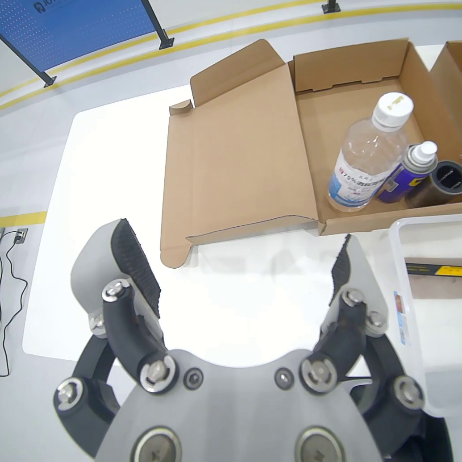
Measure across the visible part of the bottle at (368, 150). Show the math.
Real size ≈ 6.3 cm
Opposite edges: (345, 140), (397, 163)
Apparent size = √((397 − 345)² + (163 − 140)²) = 57 px
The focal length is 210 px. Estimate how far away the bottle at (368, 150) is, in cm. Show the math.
Distance = focal length × real size / apparent size = 210 × 6.3 / 57 = 23.2 cm
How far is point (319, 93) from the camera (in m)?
0.418
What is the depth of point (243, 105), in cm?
39.5
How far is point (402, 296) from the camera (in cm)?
21.5
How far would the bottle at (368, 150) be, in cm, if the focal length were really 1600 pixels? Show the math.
Distance = focal length × real size / apparent size = 1600 × 6.3 / 57 = 176.8 cm
